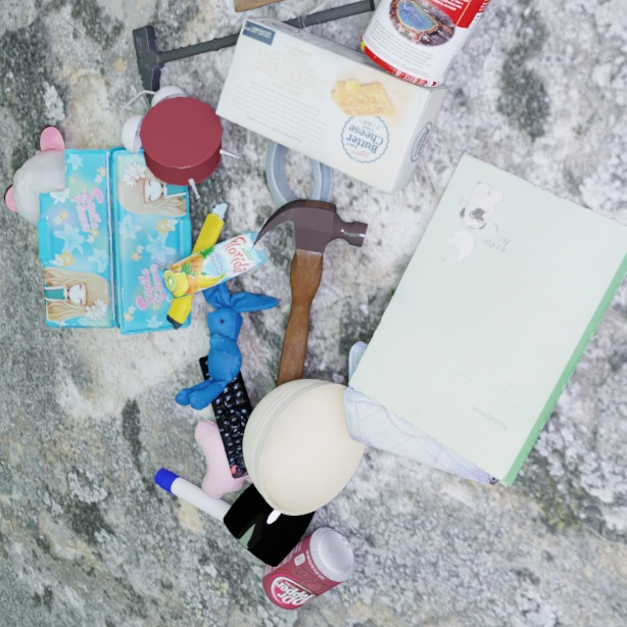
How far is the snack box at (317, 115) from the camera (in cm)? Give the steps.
Edge pixels: (229, 64), (424, 146)
Actual size parallel to the image plane ≈ 20.8 cm
Size in the image = √((424 − 229)² + (146 − 64)²) = 212 px
Focal length ≈ 940 px
Distance from the camera = focal length × actual size ÷ size in the image = 940 × 20.8 ÷ 212 = 92.2 cm
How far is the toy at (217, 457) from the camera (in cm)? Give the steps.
Edge pixels: (197, 422), (238, 491)
Actual size parallel to the image plane ≈ 9.8 cm
Size in the image = √((238 − 197)² + (491 − 422)²) = 80 px
Distance from the camera = focal length × actual size ÷ size in the image = 940 × 9.8 ÷ 80 = 115.2 cm
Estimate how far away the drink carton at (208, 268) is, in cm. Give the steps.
Edge pixels: (165, 286), (262, 244)
Actual size parallel to the image plane ≈ 12.2 cm
Size in the image = √((262 − 165)² + (286 − 244)²) = 106 px
Distance from the camera = focal length × actual size ÷ size in the image = 940 × 12.2 ÷ 106 = 108.2 cm
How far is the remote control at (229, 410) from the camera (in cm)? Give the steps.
Edge pixels: (206, 356), (238, 478)
Actual size parallel to the image plane ≈ 15.1 cm
Size in the image = √((238 − 206)² + (478 − 356)²) = 126 px
Distance from the camera = focal length × actual size ÷ size in the image = 940 × 15.1 ÷ 126 = 112.7 cm
